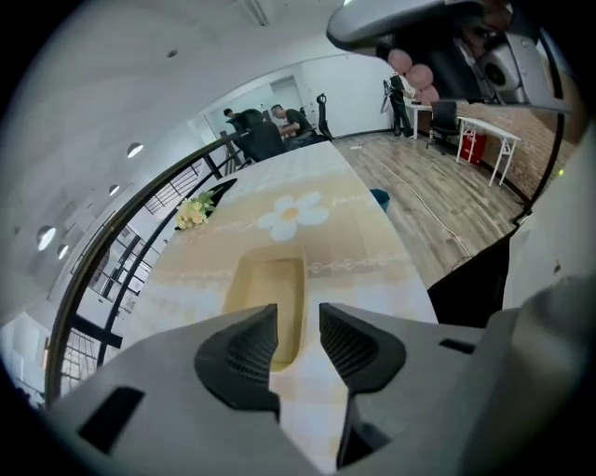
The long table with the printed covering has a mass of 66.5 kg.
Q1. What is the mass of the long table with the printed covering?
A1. The mass of the table is 66.5 kg.

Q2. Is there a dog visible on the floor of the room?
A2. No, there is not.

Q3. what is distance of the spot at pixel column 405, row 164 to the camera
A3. 174.0 cm

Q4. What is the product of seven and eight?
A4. Fifty-six.

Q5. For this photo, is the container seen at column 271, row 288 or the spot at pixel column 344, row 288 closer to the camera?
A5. the spot at pixel column 344, row 288

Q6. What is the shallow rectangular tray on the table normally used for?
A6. It is normally used for holding or carrying items.

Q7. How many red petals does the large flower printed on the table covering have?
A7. The petals of the large printed flower are white, not red.

